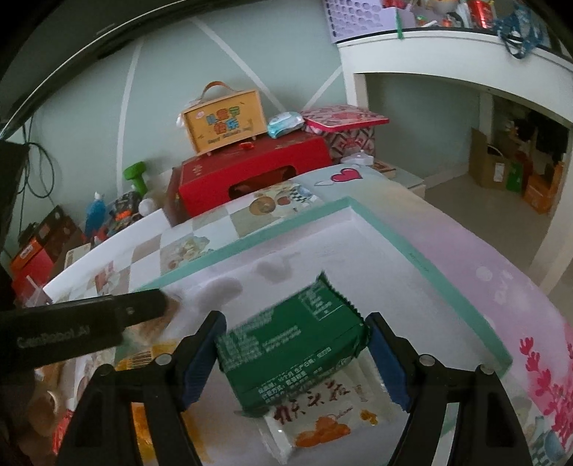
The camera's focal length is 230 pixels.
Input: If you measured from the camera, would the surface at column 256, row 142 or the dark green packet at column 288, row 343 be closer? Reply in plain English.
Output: When the surface at column 256, row 142 and the dark green packet at column 288, row 343 are compared by distance to the camera, the closer is the dark green packet at column 288, row 343.
